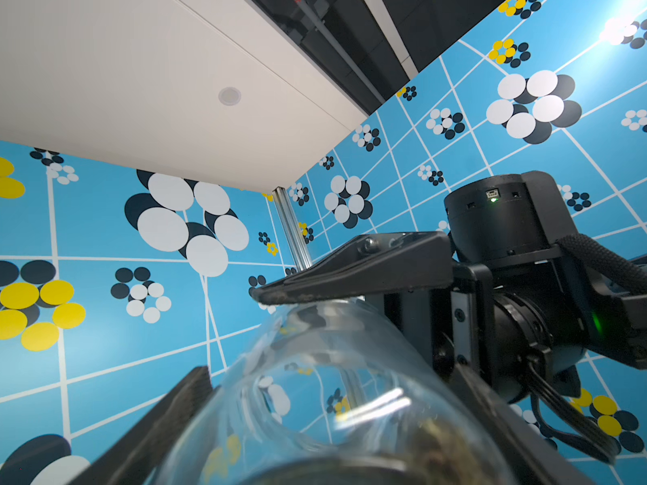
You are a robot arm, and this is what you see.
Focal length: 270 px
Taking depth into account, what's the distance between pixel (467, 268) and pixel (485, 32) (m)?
about 0.648 m
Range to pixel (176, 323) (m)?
about 0.471 m
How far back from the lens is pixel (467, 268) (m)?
about 0.132 m
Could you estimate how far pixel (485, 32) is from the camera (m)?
about 0.542 m
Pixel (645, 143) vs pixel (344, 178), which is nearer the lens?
pixel (645, 143)
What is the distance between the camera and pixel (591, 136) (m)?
about 0.465 m
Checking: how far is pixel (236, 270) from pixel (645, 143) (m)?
about 0.778 m
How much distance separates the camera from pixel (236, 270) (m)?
about 0.617 m
